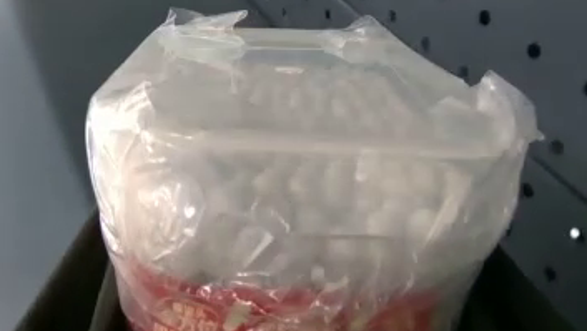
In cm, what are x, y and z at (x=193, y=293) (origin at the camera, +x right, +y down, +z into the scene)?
(-1.4, 1.8, 7.4)

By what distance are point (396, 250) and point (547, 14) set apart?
0.15 metres

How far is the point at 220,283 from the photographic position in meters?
0.07

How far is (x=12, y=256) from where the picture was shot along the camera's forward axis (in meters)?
0.22

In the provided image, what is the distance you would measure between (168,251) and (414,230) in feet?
0.11

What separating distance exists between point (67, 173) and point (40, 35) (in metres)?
0.14

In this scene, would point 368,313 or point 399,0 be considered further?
point 399,0

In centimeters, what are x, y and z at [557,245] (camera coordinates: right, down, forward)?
(9.8, 3.0, 21.2)

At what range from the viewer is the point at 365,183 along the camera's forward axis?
0.08 metres

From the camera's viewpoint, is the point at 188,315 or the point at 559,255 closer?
the point at 188,315

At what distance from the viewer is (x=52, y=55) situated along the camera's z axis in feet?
1.09

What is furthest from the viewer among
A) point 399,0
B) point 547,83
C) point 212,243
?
point 399,0

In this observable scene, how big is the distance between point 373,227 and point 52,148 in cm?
23.5

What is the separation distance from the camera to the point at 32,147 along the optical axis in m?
0.27

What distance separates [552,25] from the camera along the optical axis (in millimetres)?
195

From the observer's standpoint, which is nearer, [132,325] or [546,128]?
[132,325]

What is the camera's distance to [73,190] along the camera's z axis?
0.25 meters

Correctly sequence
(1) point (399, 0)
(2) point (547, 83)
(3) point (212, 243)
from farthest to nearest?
1. (1) point (399, 0)
2. (2) point (547, 83)
3. (3) point (212, 243)

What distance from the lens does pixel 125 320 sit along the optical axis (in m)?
0.09

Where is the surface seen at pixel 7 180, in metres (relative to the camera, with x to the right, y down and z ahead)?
(-0.139, 0.007, 0.252)

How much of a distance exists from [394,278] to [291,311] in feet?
0.05

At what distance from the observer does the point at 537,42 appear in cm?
20.1
